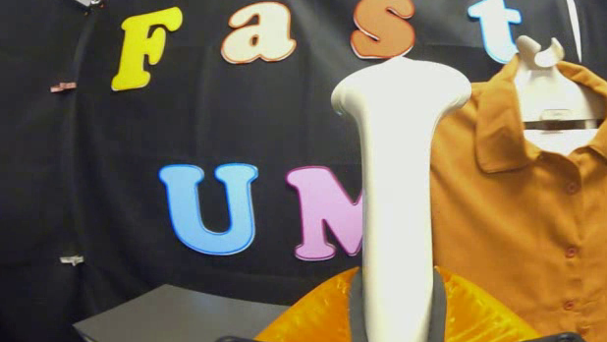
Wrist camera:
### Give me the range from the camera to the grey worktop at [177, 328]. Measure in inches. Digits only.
18.8

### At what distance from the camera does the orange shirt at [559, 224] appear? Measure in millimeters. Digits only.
280

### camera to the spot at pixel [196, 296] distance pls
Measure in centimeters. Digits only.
62.9

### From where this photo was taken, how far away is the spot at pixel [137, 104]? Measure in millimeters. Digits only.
957

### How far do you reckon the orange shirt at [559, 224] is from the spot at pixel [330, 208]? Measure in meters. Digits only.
0.642

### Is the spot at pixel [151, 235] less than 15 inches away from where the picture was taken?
No

